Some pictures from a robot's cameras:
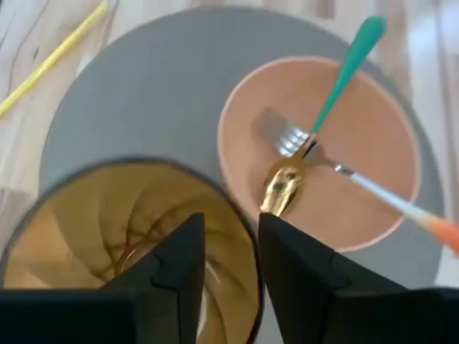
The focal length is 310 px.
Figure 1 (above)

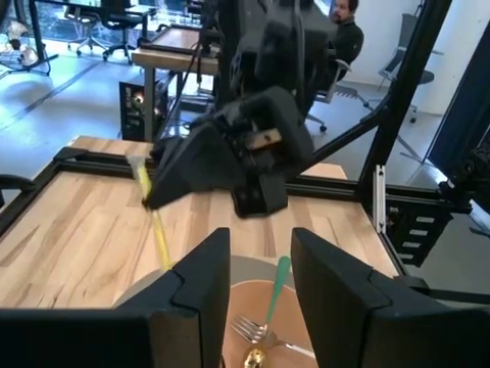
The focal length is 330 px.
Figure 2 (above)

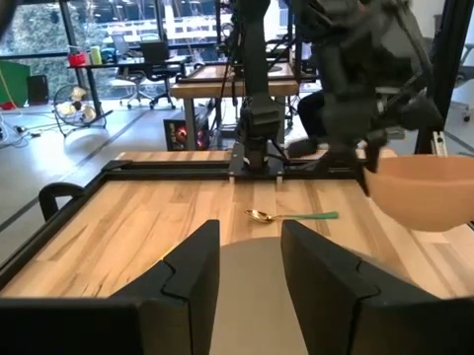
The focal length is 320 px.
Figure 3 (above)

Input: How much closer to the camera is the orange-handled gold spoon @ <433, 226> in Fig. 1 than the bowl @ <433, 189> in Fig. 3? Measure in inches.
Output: 6.3 inches
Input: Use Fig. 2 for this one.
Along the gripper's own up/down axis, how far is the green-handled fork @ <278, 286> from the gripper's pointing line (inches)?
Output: Down by 9.2 inches
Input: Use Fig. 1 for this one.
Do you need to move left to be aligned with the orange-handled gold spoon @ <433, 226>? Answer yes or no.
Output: No
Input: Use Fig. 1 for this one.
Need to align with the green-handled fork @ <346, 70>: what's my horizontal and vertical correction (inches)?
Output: Right by 4.0 inches and up by 2.0 inches
